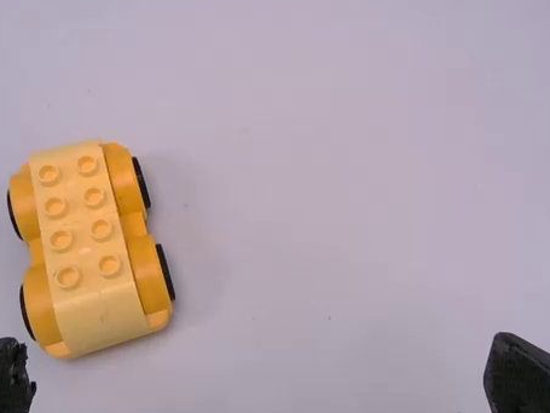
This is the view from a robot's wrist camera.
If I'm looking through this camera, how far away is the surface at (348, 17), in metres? 0.321
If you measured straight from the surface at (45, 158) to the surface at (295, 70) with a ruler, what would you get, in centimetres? 15.9
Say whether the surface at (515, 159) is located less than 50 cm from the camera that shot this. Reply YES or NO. YES
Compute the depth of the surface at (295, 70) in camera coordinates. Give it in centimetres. 29.4
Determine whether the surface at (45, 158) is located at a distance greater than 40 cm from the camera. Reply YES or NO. NO
